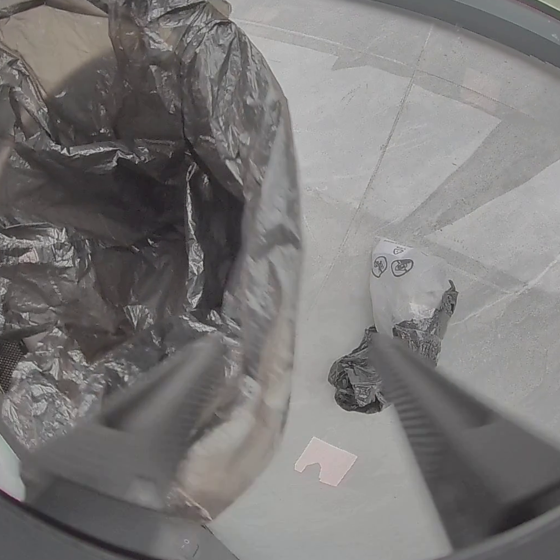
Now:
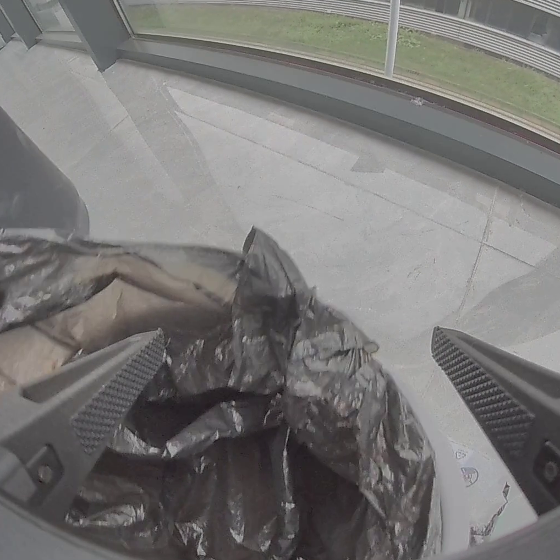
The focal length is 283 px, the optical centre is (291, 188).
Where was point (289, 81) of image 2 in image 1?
out of view
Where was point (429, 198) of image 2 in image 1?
[363, 35]
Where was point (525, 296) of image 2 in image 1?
[463, 116]
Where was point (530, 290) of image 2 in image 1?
[468, 111]
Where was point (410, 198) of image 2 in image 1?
[343, 36]
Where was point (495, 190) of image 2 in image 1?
[430, 25]
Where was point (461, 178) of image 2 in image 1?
[394, 16]
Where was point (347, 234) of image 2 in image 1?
[285, 71]
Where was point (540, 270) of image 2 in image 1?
[479, 94]
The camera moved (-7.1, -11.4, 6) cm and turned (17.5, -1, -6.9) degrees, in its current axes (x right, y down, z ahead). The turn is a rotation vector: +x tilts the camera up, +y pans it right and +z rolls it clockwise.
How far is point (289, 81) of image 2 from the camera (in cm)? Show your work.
Same point in image 1: out of view, so can't triangulate
Estimated depth ≈ 54.7 cm
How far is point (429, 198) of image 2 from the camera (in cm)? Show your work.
Same point in image 1: (363, 35)
Lens distortion: too large to triangulate
Estimated depth ≈ 42.2 cm
